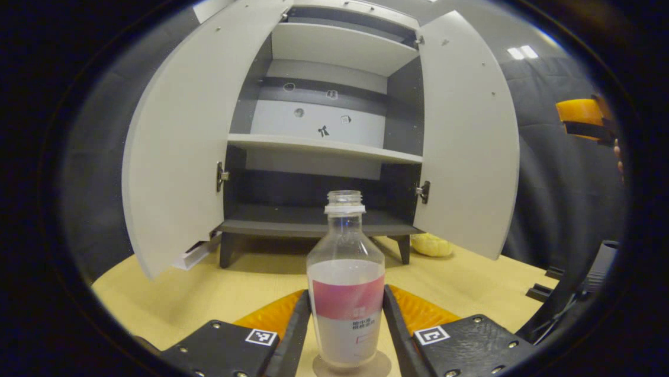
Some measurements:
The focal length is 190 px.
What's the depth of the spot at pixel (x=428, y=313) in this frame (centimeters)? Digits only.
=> 8.0
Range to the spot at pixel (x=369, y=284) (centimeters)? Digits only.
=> 9.6
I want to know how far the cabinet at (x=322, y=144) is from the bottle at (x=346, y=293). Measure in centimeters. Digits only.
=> 17.7
